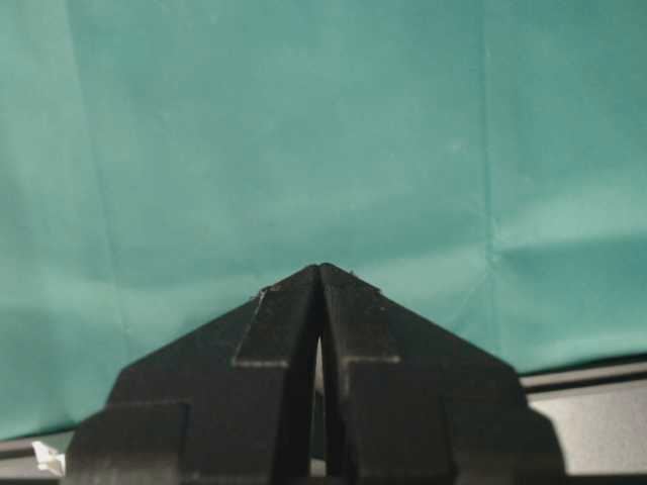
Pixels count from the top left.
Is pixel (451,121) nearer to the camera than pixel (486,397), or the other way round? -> pixel (486,397)
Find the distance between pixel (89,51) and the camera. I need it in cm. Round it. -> 34 centimetres
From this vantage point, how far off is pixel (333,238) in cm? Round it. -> 37 centimetres
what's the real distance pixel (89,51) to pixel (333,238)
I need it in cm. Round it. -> 16 centimetres
